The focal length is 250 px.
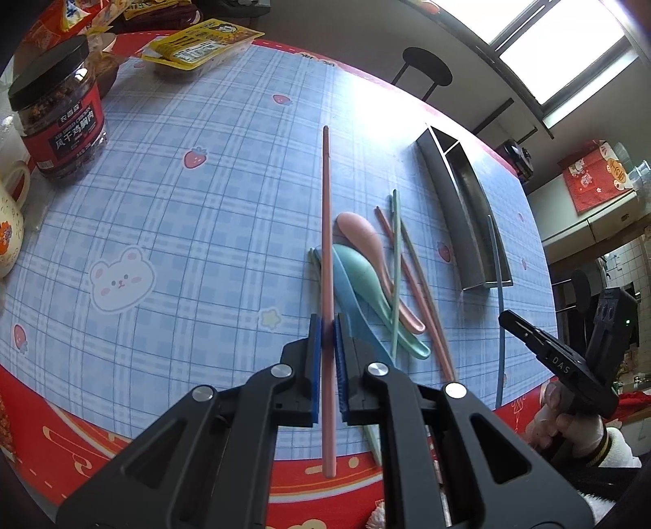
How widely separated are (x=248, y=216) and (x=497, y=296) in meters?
0.385

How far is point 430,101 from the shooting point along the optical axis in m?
1.124

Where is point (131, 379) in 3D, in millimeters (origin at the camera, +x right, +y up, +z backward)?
(-153, -93, -136)

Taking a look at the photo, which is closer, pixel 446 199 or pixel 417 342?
pixel 417 342

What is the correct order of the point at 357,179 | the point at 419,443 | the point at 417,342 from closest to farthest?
the point at 419,443
the point at 417,342
the point at 357,179

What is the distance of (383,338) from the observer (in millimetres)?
234

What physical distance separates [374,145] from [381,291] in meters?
0.219

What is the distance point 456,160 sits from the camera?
0.399 meters

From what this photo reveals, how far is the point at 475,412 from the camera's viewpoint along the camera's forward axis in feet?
0.174

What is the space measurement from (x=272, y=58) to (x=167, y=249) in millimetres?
383

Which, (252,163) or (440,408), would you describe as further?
(252,163)

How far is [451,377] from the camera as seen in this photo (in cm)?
24.4

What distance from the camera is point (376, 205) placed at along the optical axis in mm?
290

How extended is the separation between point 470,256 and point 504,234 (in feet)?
0.735

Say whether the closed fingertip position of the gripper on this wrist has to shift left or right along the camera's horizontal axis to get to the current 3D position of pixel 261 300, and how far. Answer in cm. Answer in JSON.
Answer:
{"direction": "left", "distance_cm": 5.3}

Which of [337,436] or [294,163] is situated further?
[294,163]

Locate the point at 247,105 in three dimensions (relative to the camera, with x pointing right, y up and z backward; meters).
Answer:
(-0.101, 0.203, -0.270)

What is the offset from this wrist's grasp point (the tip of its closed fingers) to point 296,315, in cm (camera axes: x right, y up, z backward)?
(-2.4, -1.2, -7.9)

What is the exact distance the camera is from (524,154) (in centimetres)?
101.9

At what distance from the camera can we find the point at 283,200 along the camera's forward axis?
24.3 cm

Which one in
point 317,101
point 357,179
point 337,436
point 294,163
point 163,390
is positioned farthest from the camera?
point 317,101

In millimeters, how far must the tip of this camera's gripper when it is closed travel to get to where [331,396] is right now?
39

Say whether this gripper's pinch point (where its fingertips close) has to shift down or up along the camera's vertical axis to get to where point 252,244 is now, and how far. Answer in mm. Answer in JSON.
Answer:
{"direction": "up", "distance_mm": 49}

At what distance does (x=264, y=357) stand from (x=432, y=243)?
0.247 metres

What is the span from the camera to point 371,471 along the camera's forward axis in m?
0.180

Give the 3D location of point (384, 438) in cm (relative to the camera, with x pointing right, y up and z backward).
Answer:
(1.6, -4.8, -5.4)

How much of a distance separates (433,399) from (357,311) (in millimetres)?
144
